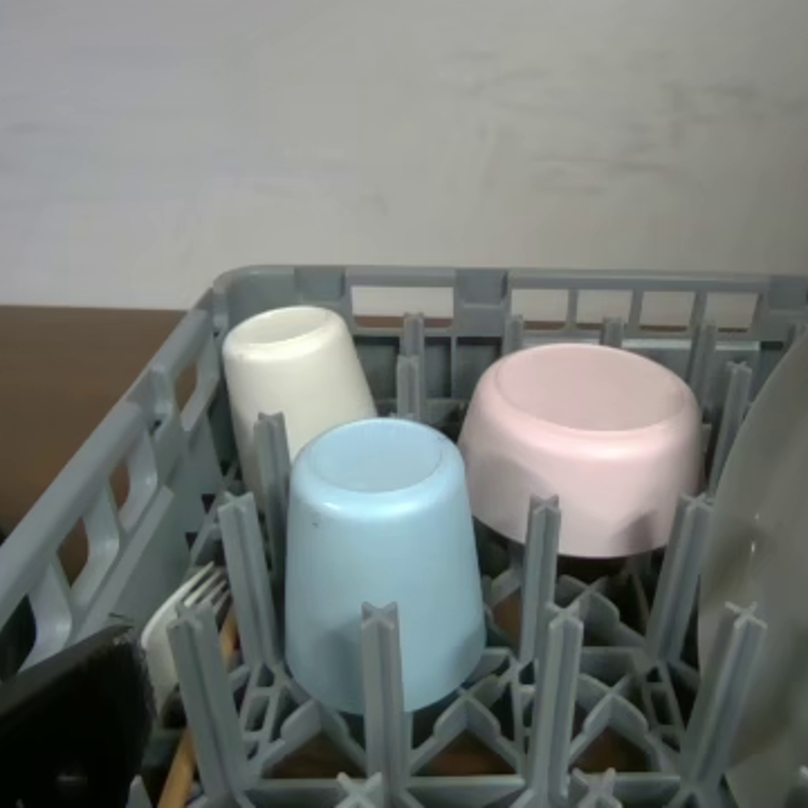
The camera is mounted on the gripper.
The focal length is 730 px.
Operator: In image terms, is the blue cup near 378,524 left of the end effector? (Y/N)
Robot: Y
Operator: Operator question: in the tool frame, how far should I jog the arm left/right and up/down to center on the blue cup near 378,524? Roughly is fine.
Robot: Shift 0.04 m to the left and 0.05 m down.
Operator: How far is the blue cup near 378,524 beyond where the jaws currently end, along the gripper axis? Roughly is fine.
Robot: About 0.11 m along the axis.
